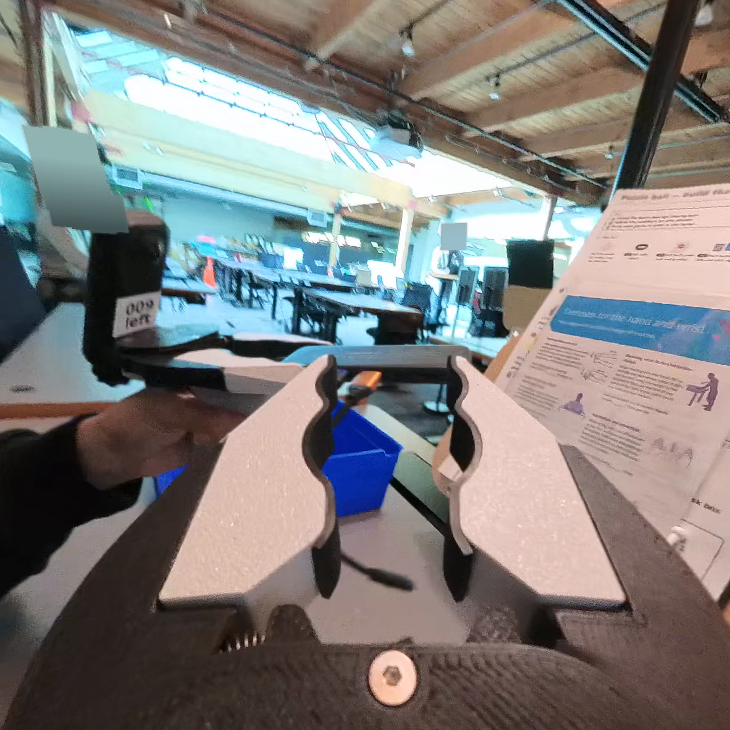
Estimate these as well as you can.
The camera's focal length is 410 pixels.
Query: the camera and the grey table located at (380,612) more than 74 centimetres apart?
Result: Nope.
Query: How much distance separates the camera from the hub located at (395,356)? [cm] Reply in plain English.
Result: The distance between the lens and the hub located at (395,356) is 24.0 centimetres.
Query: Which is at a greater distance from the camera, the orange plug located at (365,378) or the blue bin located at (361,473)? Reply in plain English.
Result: Of the orange plug located at (365,378) and the blue bin located at (361,473), the more distant from the viewpoint is the blue bin.
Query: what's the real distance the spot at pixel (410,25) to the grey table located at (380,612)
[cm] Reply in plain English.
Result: Straight-line distance, the spot at pixel (410,25) to the grey table located at (380,612): 534.6 centimetres.
